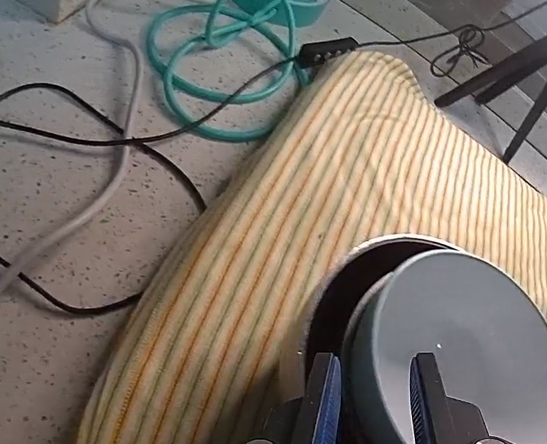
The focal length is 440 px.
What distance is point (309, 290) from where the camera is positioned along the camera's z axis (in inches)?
9.85

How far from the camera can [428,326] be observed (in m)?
0.157

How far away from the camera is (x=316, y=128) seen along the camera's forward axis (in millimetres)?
308

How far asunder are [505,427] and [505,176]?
1.036ft

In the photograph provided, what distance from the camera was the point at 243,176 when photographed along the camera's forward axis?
27.5 centimetres

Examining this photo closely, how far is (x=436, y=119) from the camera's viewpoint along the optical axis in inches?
15.38

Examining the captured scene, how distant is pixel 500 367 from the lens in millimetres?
156

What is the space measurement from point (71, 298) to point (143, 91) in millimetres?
164

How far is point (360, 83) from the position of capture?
35.8 centimetres

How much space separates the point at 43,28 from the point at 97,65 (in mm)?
71

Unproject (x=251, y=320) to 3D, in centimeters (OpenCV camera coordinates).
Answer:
(-1.2, 5.1, 22.8)

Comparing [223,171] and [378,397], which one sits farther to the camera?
[223,171]

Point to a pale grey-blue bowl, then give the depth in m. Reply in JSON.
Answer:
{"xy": [457, 320], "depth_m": 0.163}

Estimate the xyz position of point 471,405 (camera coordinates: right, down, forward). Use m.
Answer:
(0.043, 0.041, 0.085)

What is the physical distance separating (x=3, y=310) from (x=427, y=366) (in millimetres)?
219

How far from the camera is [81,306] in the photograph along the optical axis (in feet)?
0.743

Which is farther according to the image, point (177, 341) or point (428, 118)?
point (428, 118)

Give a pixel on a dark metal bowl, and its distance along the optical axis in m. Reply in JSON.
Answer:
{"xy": [340, 296], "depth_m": 0.169}

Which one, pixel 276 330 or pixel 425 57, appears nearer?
pixel 276 330
